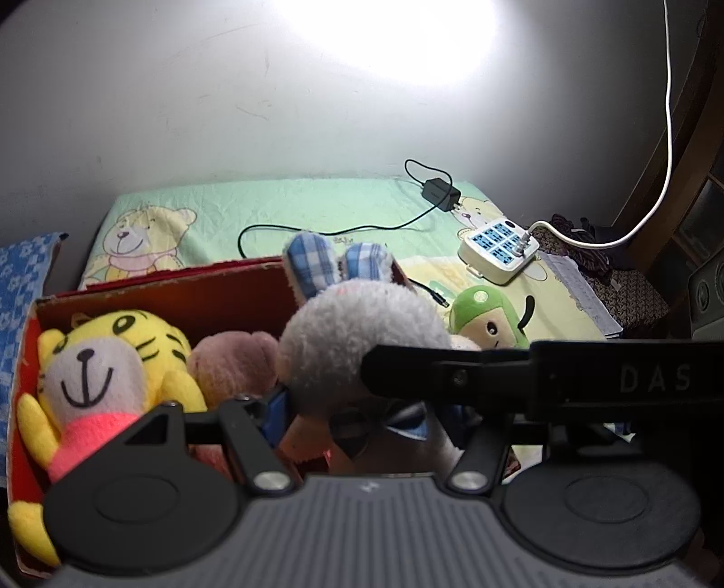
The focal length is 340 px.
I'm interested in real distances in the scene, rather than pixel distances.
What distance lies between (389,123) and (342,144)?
10.2 cm

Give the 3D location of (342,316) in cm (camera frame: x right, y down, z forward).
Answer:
(-1.1, 0.6, 11.8)

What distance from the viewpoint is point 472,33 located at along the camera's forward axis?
47.9cm

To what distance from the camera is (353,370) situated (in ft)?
0.370

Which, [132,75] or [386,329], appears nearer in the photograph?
[386,329]

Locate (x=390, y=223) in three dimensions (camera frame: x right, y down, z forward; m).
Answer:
(0.028, -0.129, 0.553)

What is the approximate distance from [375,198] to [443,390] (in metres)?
0.554

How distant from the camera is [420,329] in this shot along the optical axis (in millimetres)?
124

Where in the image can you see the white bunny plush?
[363, 335]

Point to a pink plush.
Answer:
[236,362]

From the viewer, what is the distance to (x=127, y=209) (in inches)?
17.14

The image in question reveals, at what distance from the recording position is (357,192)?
60.3cm

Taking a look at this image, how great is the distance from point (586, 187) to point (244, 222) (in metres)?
1.088

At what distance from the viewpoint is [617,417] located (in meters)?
0.062

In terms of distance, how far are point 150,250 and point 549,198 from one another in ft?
3.442

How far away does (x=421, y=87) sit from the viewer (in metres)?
0.547

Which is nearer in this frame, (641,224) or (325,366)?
(325,366)

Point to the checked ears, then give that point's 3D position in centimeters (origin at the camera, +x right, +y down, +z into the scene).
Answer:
[335,267], at (-1.8, -1.6, 16.0)

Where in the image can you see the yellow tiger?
[103, 362]

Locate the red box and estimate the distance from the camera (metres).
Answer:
(157, 289), 0.198 metres

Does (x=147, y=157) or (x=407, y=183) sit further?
(x=407, y=183)

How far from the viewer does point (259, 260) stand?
234 millimetres
